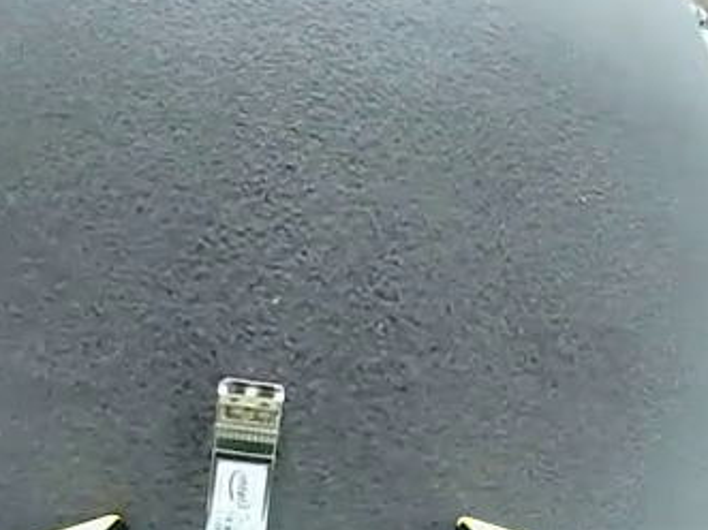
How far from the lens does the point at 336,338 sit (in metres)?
0.102

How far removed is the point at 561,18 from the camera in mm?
149

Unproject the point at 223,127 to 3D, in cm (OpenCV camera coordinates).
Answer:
(-3.2, -3.7, 11.0)

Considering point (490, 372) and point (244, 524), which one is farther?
point (490, 372)

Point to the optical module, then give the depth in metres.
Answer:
[242,526], 0.081 metres

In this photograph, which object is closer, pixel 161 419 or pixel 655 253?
pixel 161 419

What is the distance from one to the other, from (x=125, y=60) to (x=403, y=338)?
0.110 meters

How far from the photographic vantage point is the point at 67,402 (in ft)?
0.284

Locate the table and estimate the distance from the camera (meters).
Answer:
(227, 95), 0.113 meters

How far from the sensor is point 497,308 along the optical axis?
11.2 centimetres

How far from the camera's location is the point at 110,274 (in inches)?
3.78

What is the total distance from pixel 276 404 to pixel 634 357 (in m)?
0.109

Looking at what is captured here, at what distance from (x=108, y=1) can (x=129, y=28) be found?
1.9 cm

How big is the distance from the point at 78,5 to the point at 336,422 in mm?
155

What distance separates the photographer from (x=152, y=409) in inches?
3.56

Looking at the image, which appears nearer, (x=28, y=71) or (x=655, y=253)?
(x=28, y=71)

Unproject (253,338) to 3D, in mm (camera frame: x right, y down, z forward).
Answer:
(-23, 16, 99)

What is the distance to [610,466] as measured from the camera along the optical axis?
0.110m

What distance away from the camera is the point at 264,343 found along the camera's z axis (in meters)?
0.099
